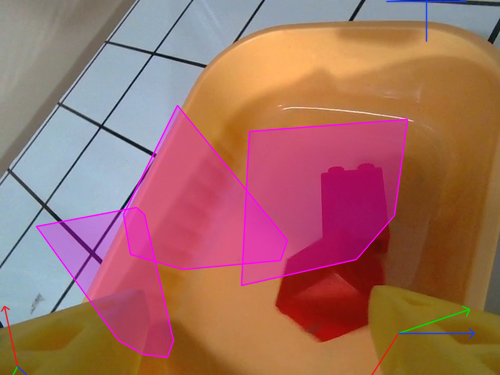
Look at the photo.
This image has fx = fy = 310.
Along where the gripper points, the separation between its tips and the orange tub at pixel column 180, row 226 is 10.0 centimeters.
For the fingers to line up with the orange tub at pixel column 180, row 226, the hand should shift 4.8 centimeters left.
